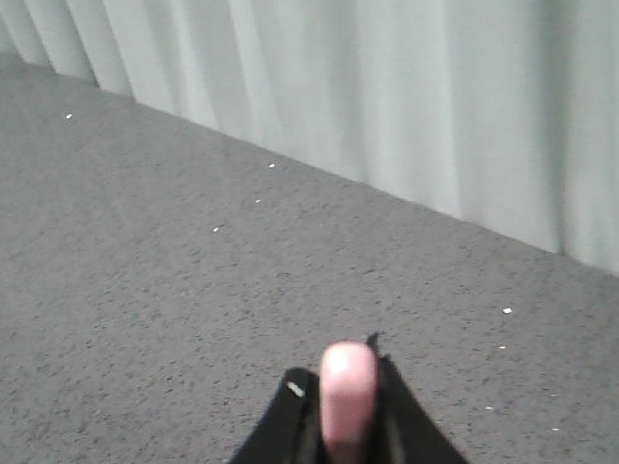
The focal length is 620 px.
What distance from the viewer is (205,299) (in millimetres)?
655

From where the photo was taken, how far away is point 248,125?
875 millimetres

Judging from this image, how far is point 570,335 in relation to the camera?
0.559 m

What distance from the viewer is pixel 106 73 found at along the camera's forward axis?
1.064 meters

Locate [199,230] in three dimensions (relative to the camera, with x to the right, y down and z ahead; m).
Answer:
(-0.132, -0.001, 0.750)

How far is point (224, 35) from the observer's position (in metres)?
0.794

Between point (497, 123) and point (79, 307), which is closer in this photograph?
point (497, 123)

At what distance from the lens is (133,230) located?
76.6cm

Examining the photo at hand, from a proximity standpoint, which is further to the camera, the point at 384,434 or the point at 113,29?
the point at 113,29

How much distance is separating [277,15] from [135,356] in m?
0.402

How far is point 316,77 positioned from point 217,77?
189 mm

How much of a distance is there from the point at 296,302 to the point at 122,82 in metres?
0.600

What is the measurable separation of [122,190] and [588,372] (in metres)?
0.607

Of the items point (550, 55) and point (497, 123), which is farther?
point (497, 123)

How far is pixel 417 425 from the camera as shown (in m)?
0.088

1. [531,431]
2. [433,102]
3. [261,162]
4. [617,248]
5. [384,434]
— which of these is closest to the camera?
[384,434]

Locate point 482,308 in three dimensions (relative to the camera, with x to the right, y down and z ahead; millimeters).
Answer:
(168, 75, 596)

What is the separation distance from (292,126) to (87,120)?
15.57 inches

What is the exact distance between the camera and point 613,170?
0.539m

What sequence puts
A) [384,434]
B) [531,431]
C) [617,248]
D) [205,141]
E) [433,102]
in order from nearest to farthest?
1. [384,434]
2. [531,431]
3. [617,248]
4. [433,102]
5. [205,141]

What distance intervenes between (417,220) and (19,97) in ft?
2.558

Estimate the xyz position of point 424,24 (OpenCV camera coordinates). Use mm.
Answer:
(109, -196, 590)

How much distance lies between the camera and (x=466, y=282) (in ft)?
2.055
